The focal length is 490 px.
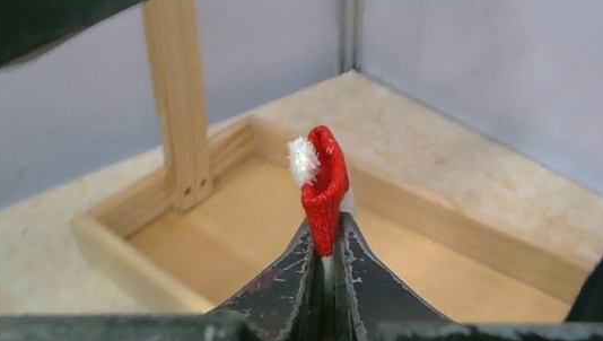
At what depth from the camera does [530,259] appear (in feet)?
1.386

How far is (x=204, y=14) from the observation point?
659 mm

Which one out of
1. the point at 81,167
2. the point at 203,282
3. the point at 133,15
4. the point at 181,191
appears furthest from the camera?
the point at 81,167

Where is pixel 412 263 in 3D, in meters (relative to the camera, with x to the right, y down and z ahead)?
(0.108, 0.089, 0.465)

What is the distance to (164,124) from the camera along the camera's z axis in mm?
475

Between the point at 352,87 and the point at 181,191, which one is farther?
the point at 352,87

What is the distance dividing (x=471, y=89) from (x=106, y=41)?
0.479 m

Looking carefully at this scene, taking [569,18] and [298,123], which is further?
[298,123]

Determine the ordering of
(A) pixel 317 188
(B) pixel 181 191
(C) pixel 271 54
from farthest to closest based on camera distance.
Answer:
(C) pixel 271 54, (B) pixel 181 191, (A) pixel 317 188

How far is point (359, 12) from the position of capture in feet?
2.586

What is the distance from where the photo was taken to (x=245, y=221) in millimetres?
522

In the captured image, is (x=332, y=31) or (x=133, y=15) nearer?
(x=133, y=15)

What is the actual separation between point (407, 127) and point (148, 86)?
1.158ft

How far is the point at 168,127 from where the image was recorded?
0.478 meters

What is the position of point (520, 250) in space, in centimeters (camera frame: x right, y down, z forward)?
(19.7, 7.2, 42.5)

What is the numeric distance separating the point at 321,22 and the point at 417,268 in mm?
473

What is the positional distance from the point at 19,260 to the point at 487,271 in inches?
17.86

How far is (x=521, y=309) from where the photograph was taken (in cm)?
41.6

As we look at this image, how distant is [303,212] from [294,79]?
1.129ft

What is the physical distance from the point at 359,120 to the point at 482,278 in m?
0.309

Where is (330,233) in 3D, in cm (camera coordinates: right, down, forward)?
(0.7, 1.5, 12.0)

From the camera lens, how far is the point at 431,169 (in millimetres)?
590

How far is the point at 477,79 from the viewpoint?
655mm
